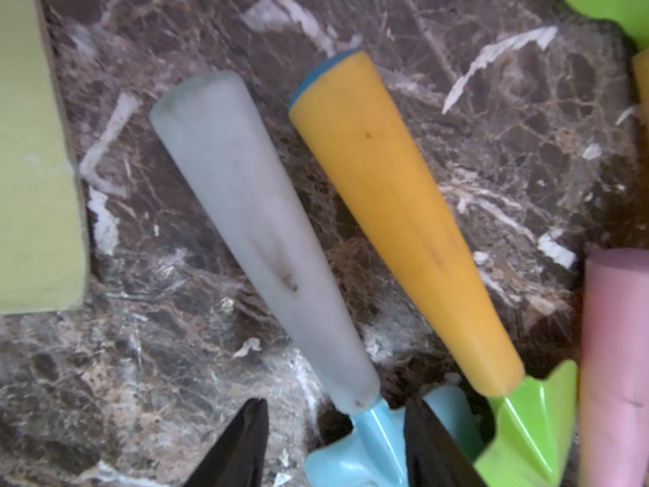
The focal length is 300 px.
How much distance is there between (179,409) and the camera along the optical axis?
11.9 cm

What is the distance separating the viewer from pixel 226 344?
0.11m

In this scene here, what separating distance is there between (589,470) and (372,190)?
0.14 meters

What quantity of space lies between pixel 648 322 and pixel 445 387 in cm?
6.8

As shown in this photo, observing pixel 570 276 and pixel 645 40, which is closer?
pixel 645 40

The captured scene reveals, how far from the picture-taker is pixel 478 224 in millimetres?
108

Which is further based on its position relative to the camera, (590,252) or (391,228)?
(590,252)

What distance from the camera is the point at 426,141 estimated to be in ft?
0.33

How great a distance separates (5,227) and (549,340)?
197 millimetres

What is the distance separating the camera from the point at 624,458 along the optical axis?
0.349ft

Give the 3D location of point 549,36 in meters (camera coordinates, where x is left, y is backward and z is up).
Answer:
(-0.072, -0.094, 0.062)

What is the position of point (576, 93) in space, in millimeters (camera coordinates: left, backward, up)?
(-85, -99, 47)

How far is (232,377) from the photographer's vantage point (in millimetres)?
117

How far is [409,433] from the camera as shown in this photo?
0.297 feet

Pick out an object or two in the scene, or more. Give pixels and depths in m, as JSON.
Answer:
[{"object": "blue shovel", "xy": [362, 465], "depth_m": 0.111}]

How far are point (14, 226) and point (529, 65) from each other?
0.17 meters

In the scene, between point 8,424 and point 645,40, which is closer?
point 645,40

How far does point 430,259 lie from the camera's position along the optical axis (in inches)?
3.19
